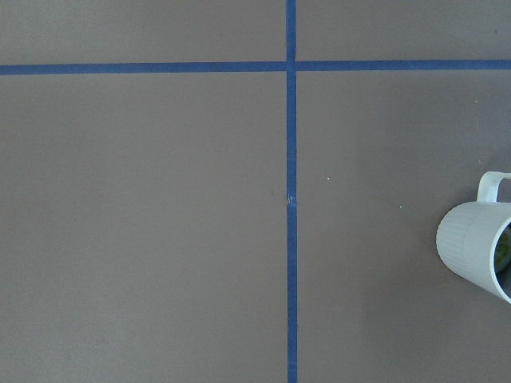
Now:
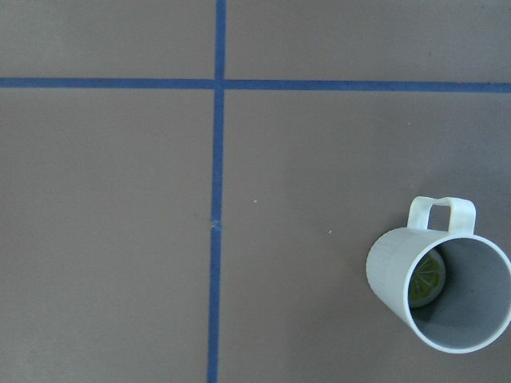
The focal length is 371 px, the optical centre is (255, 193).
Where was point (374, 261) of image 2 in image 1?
[447, 233]
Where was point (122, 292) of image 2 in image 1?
[205, 266]
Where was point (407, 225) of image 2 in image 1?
[477, 199]
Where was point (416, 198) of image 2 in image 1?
[486, 173]
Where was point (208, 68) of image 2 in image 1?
[279, 50]
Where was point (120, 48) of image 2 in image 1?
[197, 34]
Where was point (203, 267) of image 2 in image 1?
[280, 242]
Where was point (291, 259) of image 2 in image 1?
[364, 233]
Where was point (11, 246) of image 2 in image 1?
[100, 224]
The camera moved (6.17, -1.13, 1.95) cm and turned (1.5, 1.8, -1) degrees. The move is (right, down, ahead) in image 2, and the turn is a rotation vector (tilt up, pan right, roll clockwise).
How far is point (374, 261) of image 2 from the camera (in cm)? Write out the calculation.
Same point in image 1: (447, 233)
Lens distortion: small
With the camera's turn undone = (447, 233) rotated by (-1.5, -1.8, 1) degrees = (432, 245)
Shift in x = 432 - 374 = 58 px
Pixels from centre = 432 - 255 = 177 px
Depth = (focal length × move right - pixels from centre × move ahead) / shift = (371 × 6.17 - 177 × 1.95) / 58 = (2289.07 - 345.15) / 58 = 1943.92 / 58 = 33.5 cm
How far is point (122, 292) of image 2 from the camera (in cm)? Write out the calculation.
Same point in image 1: (205, 266)
Lens distortion: small
With the camera's turn undone = (205, 266) rotated by (-1.5, -1.8, 1) degrees = (191, 276)
Shift in x = 191 - 122 = 69 px
Pixels from centre = 191 - 255 = -64 px
Depth = (focal length × move right - pixels from centre × move ahead) / shift = (371 × 6.17 - (-64) × 1.95) / 69 = (2289.07 - (-124.8)) / 69 = 2413.87 / 69 = 35.0 cm
